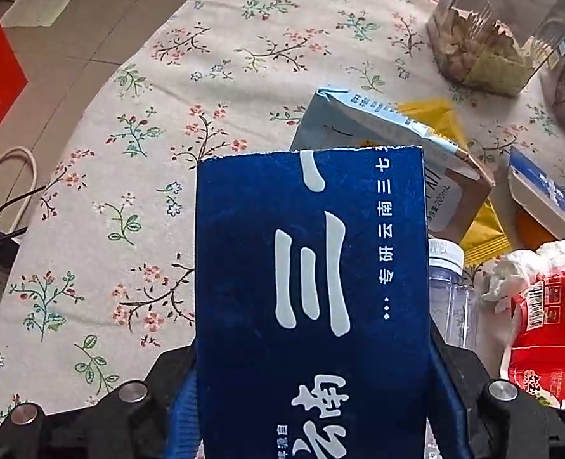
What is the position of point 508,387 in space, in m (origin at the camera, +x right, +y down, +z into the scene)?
(0.049, 0.035, 0.071)

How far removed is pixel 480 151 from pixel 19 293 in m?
0.347

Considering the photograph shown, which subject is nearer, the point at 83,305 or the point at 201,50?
the point at 83,305

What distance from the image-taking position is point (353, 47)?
30.5 cm

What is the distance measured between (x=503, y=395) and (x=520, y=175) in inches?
8.49

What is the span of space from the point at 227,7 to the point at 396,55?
15.8 centimetres

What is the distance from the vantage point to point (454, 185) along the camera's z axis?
0.669ft

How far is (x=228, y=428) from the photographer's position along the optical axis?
0.085 metres

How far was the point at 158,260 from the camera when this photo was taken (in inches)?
8.83

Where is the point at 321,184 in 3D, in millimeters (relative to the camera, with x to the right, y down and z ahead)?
(9, -10, 89)

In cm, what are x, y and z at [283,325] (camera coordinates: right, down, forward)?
(0.0, 2.2, 8.7)

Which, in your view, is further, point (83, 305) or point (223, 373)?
point (83, 305)

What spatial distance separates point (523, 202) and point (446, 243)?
88 mm

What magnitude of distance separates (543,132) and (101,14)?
2.629 feet

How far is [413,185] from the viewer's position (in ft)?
0.292

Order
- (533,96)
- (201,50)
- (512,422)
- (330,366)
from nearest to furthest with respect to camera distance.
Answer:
(512,422), (330,366), (201,50), (533,96)

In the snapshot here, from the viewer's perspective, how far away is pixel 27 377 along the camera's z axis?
0.611 feet

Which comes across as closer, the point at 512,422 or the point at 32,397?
the point at 512,422

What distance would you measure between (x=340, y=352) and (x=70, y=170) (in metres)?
0.231

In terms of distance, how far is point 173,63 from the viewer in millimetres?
287

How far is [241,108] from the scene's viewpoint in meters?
0.273

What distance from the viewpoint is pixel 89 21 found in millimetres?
649

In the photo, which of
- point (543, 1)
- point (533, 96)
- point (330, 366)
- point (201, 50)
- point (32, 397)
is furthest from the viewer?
point (533, 96)
